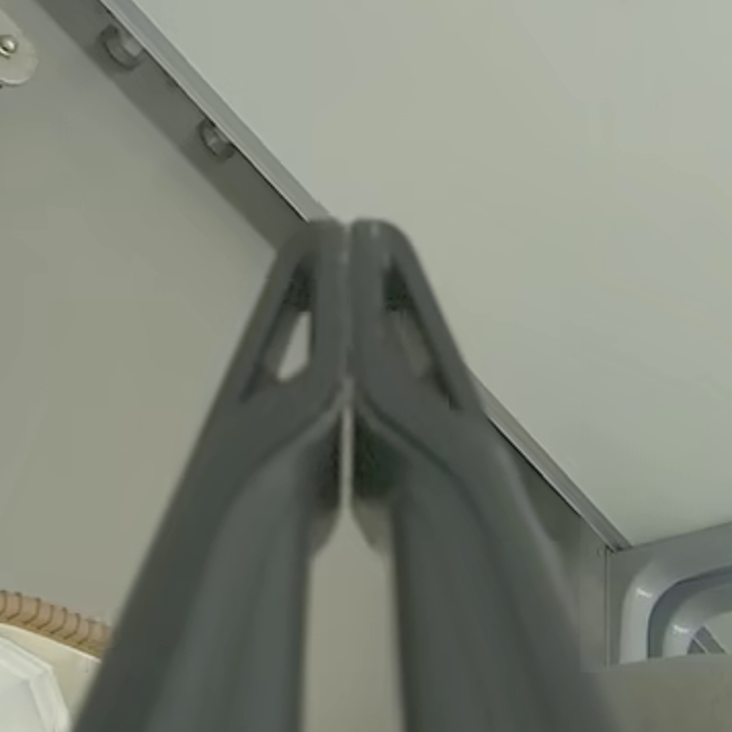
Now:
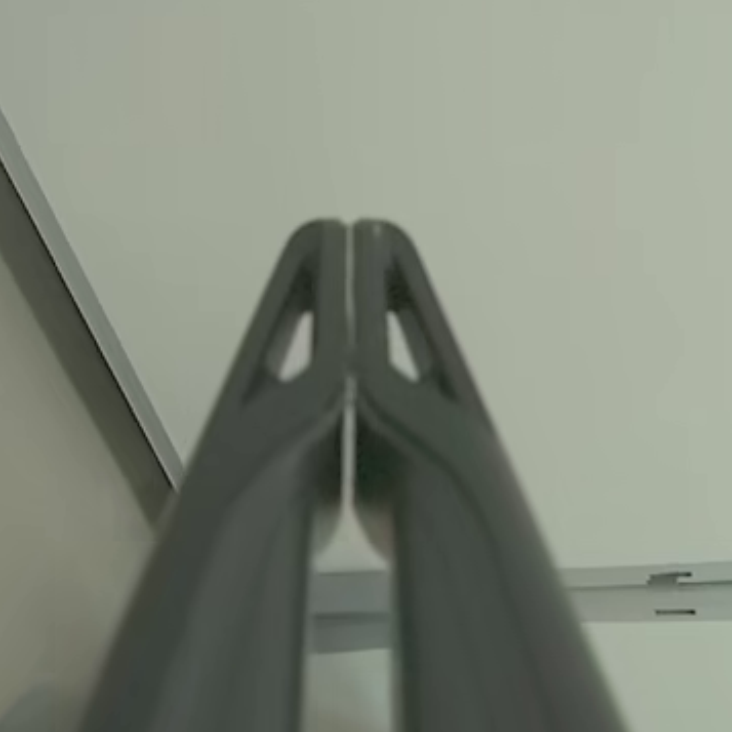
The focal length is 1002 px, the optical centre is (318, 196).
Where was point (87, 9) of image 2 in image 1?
[318, 31]
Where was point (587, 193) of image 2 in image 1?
out of view
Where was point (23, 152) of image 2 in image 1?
[302, 184]
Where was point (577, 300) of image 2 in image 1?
out of view
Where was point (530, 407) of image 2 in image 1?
out of view
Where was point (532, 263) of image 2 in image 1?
out of view
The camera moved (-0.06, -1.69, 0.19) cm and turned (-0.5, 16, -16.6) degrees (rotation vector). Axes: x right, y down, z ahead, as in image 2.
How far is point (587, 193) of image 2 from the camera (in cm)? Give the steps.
Same point in image 1: out of view, so can't triangulate
Depth: about 65.8 cm
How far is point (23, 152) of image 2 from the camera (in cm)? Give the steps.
Same point in image 1: (302, 184)
Lens distortion: small
Without the rotation = (302, 184) rotated by (0.5, -16, 16.6) degrees = (23, 129)
Parallax in y = 129 - 152 = -23 px
Pixels from centre = 129 - 196 = -67 px
Depth = (focal length * move down - pixels from centre * move ahead) / parallax = (1002 * (-1.69) - (-67) * 0.19) / (-23) = (-1693.38 - (-12.73)) / (-23) = -1680.65 / (-23) = 73.1 cm
